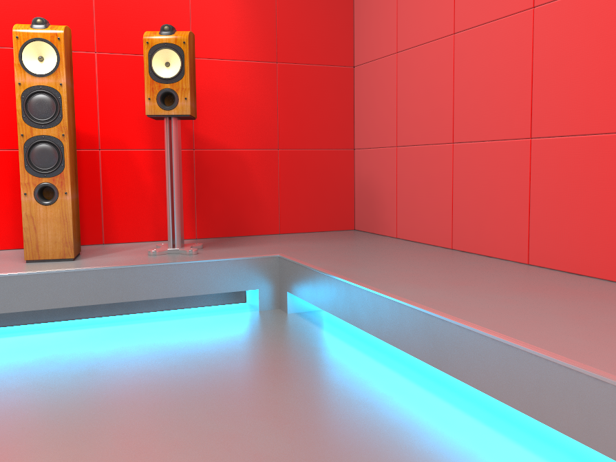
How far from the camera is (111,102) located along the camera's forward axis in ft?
10.4

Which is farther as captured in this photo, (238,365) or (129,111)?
(129,111)

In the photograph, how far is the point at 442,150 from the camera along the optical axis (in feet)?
9.60

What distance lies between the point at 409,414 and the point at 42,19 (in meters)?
2.17

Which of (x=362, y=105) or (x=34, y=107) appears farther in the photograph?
(x=362, y=105)

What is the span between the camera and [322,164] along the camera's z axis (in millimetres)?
3690

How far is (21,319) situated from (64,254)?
1.04 ft

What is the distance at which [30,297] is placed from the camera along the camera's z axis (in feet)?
7.85

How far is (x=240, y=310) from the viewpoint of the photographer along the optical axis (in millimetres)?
2786

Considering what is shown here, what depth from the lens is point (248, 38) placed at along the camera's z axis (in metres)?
3.44

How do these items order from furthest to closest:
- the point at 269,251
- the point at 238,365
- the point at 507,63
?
the point at 269,251, the point at 507,63, the point at 238,365

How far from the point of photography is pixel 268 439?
1478mm

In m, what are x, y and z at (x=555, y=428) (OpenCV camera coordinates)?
(0.52, 0.41, 1.29)

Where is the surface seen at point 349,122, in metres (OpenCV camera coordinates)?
(0.26, -0.66, 3.74)

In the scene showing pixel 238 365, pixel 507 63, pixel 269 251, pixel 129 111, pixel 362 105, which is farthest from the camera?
pixel 362 105

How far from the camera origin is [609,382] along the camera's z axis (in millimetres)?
1154

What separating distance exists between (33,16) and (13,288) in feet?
4.76

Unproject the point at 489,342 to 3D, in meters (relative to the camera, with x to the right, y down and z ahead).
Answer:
(0.43, 0.27, 1.47)

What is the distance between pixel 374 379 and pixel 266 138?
1981 mm

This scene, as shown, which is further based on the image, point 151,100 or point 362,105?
point 362,105

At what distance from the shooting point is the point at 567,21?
2.20 meters

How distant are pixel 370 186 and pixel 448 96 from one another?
2.88 feet

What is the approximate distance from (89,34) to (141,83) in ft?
1.15
